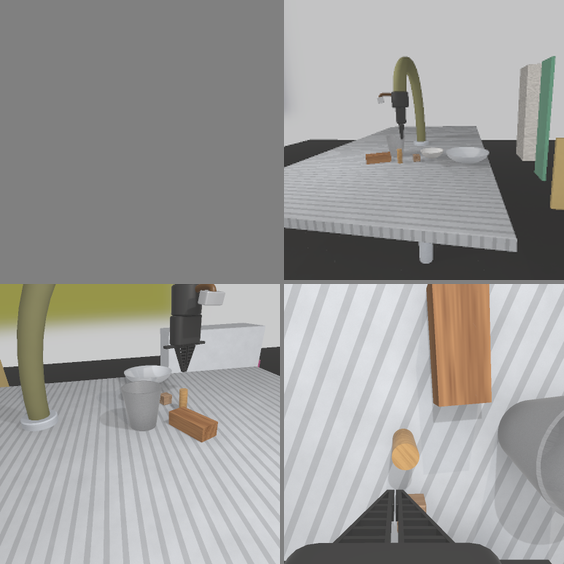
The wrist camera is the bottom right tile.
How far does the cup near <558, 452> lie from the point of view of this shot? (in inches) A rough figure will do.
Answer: 10 inches
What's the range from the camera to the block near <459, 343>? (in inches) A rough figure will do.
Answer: 8 inches
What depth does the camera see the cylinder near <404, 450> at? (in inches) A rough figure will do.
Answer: 8 inches
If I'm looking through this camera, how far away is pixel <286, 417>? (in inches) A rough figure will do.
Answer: 9 inches
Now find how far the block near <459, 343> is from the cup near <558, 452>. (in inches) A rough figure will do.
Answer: 6 inches
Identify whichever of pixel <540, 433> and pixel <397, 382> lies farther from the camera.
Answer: Pixel <397, 382>
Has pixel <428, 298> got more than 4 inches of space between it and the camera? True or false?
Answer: True
